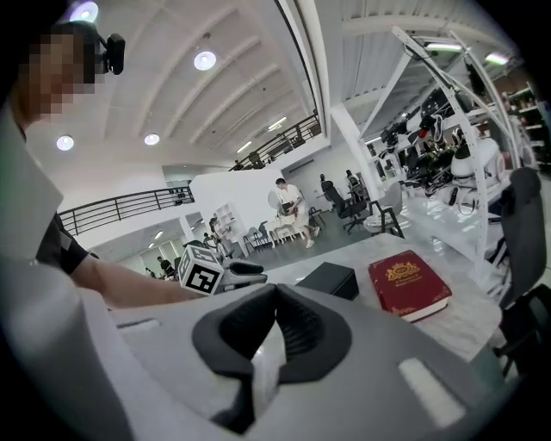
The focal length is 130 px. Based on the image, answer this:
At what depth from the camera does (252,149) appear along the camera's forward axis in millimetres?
8048

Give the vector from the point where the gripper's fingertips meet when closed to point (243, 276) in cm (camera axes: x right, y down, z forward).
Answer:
(-6.8, 7.7, 17.6)

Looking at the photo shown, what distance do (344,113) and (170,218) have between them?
6.248 m

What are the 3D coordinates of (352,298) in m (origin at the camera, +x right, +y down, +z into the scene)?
(0.232, 0.236, 0.322)

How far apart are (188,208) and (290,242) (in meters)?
4.577

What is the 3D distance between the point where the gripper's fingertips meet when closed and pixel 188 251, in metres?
0.209

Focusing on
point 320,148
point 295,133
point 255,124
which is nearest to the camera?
point 320,148

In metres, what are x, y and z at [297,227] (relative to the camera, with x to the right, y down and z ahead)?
(0.614, 0.215, 3.606)

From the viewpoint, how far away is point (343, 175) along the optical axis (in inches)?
186.69

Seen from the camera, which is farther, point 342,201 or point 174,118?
point 174,118

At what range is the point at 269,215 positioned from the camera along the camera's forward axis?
4145 mm

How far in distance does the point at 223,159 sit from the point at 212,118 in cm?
316.5

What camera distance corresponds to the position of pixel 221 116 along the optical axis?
5.152 metres

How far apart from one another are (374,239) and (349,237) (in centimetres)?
198.9

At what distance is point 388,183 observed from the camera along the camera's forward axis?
5.748 feet

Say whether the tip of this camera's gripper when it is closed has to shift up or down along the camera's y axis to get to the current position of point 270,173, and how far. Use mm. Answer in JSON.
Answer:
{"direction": "up", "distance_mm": 1461}

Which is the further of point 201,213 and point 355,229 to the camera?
point 201,213

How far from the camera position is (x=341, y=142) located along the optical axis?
172.82 inches

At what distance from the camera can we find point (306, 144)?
433.6cm

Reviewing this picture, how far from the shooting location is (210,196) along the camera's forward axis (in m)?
4.820

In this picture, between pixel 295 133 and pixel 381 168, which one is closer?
pixel 295 133

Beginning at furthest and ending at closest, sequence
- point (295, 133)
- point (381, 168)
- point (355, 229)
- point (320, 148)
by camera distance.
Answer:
point (381, 168) > point (295, 133) > point (320, 148) > point (355, 229)

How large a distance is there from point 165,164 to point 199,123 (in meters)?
2.619

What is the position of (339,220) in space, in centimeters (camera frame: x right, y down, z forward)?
(189.1, -0.4, 359.8)

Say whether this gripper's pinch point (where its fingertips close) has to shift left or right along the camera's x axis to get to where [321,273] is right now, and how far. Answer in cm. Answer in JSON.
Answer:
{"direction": "right", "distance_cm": 15.5}

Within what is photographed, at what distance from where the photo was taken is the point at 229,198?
450.4cm

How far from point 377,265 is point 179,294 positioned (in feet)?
1.816
